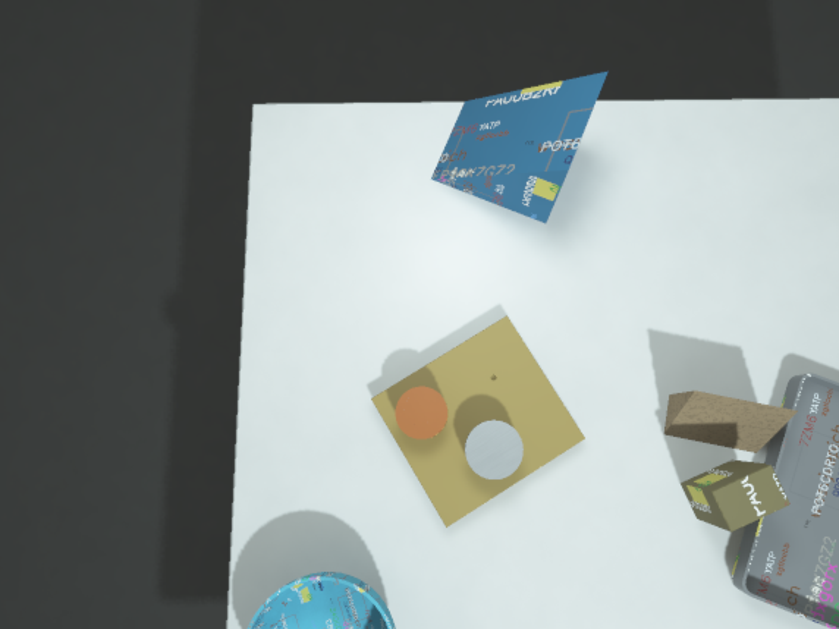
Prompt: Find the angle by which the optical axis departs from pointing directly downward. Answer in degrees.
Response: 10°

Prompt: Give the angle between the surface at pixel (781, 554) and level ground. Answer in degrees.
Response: 0°

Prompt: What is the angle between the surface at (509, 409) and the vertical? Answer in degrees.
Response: 90°

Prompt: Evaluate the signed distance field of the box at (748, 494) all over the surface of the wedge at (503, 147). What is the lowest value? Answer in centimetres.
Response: 28 cm

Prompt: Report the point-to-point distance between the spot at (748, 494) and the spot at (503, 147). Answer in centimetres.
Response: 37 cm

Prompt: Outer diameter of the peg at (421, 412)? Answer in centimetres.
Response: 5 cm

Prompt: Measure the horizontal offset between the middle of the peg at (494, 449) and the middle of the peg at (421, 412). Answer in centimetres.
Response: 7 cm

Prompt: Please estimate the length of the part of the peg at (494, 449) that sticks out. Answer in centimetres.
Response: 3 cm

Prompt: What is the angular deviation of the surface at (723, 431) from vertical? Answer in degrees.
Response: 28°

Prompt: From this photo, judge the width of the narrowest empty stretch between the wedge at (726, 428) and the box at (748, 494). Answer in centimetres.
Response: 1 cm

